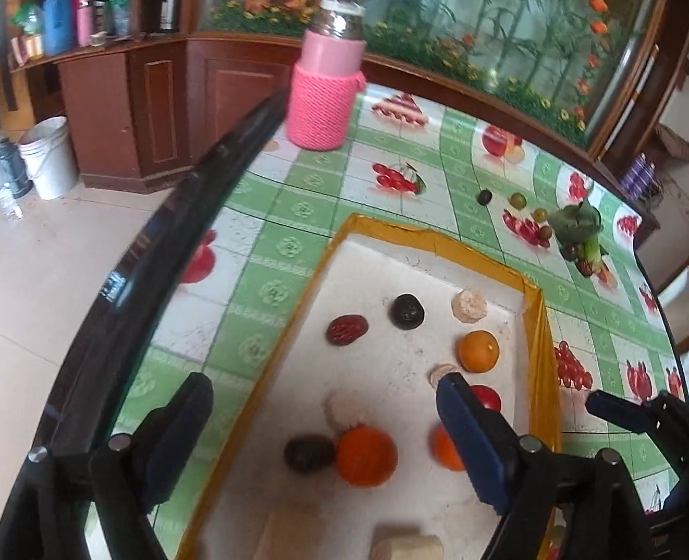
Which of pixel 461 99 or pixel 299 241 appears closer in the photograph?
pixel 299 241

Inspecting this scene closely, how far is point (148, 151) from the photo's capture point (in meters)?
1.123

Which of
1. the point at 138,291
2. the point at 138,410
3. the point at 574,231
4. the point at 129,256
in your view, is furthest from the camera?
the point at 574,231

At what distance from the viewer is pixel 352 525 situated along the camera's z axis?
5.63 inches

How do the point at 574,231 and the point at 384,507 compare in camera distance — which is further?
the point at 574,231

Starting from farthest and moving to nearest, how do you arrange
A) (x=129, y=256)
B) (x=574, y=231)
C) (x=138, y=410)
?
(x=574, y=231), (x=129, y=256), (x=138, y=410)

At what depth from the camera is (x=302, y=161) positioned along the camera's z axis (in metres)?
0.348

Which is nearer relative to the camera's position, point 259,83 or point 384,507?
point 384,507

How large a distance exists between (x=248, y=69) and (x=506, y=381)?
1248 millimetres

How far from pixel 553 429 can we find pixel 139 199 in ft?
5.255

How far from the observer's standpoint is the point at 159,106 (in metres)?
1.003

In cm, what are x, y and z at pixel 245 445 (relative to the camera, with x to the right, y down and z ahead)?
(-5.5, 9.3, 15.7)

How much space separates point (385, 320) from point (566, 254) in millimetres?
326

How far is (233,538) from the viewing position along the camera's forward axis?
0.121 meters

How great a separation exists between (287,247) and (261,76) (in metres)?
1.078

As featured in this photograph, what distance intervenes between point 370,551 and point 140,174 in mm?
1535

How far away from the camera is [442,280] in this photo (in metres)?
0.276

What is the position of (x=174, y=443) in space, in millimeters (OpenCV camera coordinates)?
(-46, 45, 71)

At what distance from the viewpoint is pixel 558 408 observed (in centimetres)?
17.1

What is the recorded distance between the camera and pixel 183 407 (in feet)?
0.267

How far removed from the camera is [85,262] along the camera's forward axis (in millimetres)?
979

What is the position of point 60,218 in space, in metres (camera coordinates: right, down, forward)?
(-1.349, -0.312, 1.061)

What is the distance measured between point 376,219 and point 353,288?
0.059 m
